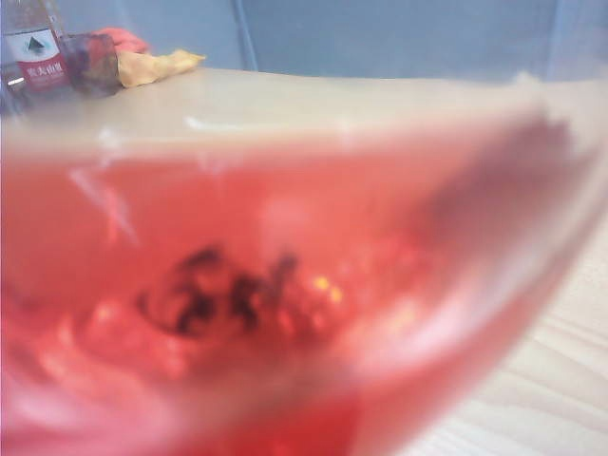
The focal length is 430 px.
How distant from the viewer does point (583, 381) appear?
0.18 meters

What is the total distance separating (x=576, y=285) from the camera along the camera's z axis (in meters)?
0.23

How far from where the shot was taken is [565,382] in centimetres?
18.2

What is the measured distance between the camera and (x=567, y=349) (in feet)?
0.65

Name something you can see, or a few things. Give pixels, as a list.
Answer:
- blurred red mass (247,313)
- yellow cloth (157,65)
- red label (46,74)

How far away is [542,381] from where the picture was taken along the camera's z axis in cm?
18.4

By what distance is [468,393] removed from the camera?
183 mm

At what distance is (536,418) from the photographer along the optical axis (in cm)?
16.9

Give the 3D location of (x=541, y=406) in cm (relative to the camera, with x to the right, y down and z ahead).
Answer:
(9.3, 7.2, 17.4)

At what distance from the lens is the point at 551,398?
0.18 m
